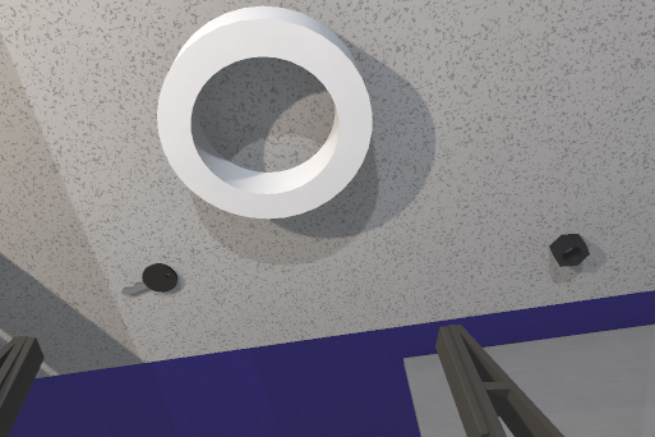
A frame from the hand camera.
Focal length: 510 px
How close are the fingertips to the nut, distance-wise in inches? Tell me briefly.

Roughly 11.2 inches.

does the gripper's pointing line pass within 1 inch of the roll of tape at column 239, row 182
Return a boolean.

False

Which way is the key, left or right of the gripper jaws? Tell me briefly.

Left, I think.

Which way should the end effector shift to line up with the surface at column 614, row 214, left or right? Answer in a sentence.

For the surface at column 614, row 214, it's right.

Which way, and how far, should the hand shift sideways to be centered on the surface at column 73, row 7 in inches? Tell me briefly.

Looks like 3.4 inches left.

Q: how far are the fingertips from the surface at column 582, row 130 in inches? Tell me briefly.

9.9 inches.

